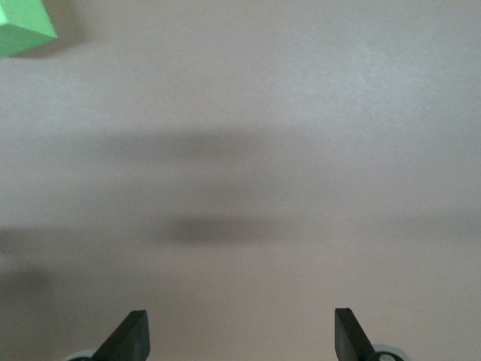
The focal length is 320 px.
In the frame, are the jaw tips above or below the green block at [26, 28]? below
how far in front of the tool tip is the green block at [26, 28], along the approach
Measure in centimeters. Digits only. 14.5
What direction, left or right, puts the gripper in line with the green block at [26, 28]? left
